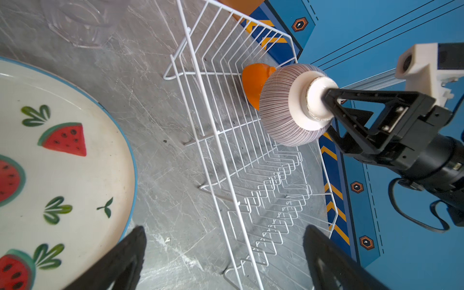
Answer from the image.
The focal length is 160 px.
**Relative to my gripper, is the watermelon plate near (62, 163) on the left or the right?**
left

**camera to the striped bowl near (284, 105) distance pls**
213 mm

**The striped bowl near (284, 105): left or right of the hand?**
right

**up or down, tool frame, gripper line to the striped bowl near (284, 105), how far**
32 mm up

